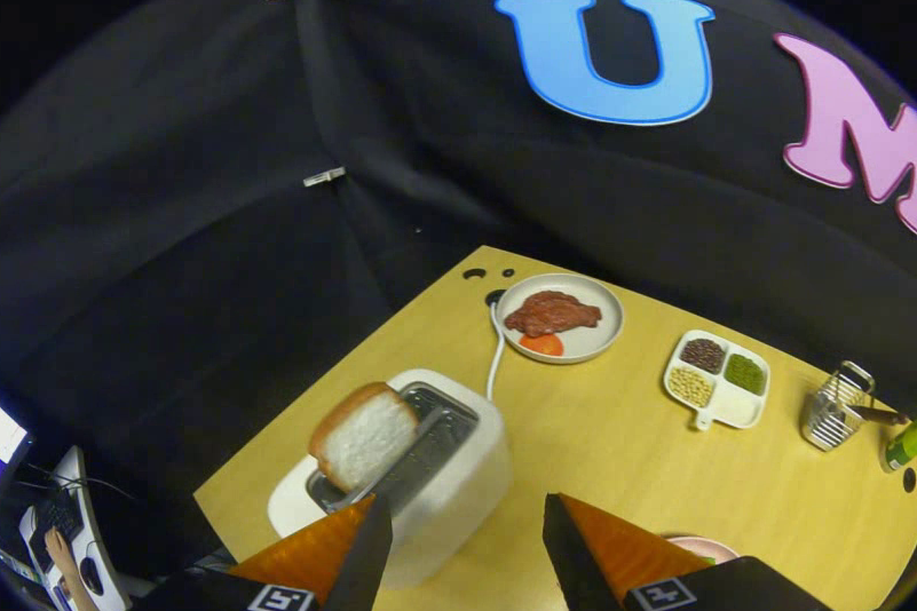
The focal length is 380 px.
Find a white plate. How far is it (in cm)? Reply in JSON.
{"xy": [600, 334], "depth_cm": 55.4}
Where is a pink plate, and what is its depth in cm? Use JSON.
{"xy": [710, 546], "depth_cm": 28.6}
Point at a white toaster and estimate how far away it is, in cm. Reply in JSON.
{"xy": [459, 481], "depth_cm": 26.7}
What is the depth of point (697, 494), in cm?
35.8
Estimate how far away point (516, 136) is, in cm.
54.8
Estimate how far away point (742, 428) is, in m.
0.389
